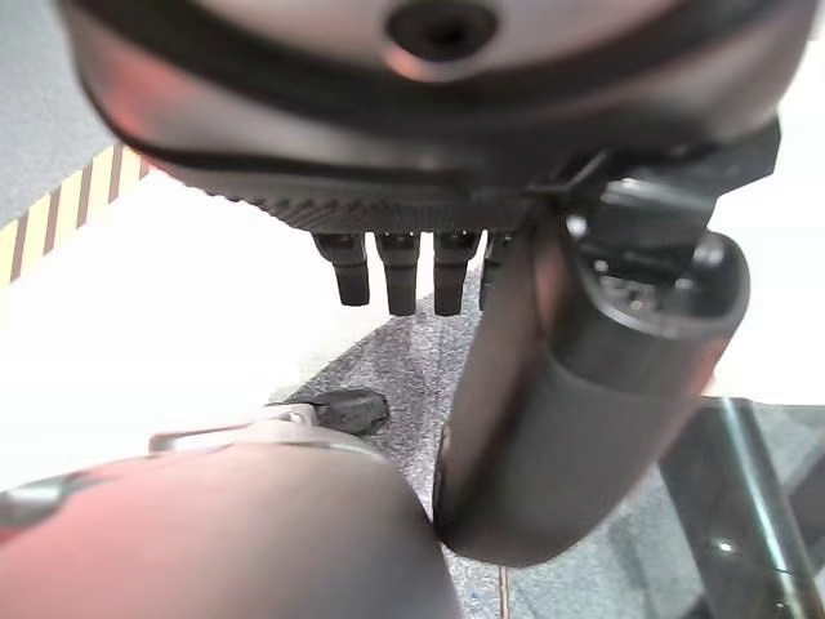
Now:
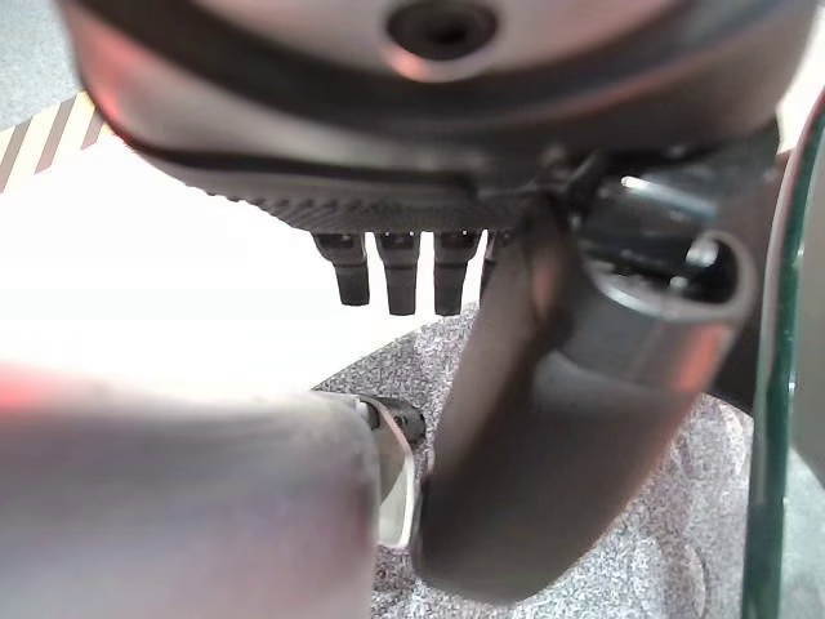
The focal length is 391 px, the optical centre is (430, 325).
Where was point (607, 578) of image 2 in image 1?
hidden
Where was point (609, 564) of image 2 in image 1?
hidden
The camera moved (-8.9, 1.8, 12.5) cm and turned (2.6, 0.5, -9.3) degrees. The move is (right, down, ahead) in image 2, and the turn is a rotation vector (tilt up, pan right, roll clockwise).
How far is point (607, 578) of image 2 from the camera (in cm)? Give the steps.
Same point in image 1: hidden, so can't triangulate
Depth: about 49.3 cm
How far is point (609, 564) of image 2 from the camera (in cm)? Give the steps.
Same point in image 1: hidden, so can't triangulate
Depth: about 49.7 cm
